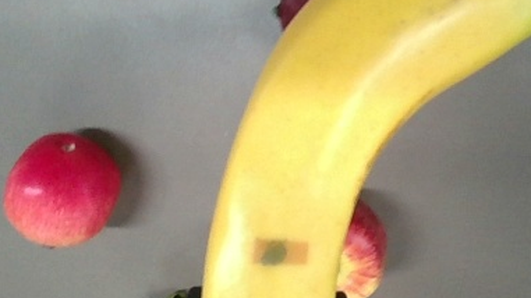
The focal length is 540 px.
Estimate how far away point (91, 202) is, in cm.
37.1
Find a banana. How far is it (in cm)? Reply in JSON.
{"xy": [414, 18], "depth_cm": 12.0}
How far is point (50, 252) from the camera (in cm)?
44.6
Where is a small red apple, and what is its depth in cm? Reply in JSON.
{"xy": [64, 183], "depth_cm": 36.1}
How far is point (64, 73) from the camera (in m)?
0.407
